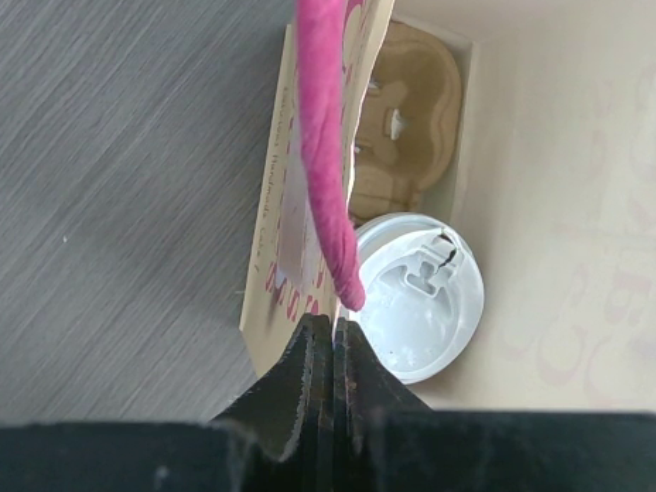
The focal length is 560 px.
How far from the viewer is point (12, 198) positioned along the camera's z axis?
1.148 feet

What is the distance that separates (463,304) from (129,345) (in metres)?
0.220

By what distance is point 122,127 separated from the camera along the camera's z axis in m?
0.358

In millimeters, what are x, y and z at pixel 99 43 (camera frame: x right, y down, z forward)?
(-142, -126, 350)

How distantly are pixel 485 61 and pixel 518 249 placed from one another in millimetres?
129

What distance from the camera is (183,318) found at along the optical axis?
0.378m

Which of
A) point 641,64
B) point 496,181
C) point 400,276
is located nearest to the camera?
point 641,64

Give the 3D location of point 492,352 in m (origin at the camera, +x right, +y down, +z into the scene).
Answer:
(0.095, 0.062, 0.316)

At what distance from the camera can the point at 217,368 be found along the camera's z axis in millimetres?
386

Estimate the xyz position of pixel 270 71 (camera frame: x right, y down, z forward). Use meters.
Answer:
(-0.038, -0.116, 0.372)

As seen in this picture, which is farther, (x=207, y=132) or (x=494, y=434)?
(x=207, y=132)

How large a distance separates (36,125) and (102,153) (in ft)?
0.137

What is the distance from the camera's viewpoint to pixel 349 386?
3.69 inches

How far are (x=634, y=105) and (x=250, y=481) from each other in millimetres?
266

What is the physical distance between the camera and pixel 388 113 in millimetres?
366

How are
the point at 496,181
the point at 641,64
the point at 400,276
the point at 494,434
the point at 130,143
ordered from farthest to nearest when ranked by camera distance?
the point at 130,143
the point at 496,181
the point at 400,276
the point at 641,64
the point at 494,434

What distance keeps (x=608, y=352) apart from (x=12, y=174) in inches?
13.85

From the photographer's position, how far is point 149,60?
357mm

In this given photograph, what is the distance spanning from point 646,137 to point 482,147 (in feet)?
0.387

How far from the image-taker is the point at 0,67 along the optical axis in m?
0.341

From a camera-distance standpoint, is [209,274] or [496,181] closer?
[496,181]

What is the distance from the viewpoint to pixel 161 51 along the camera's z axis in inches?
14.09
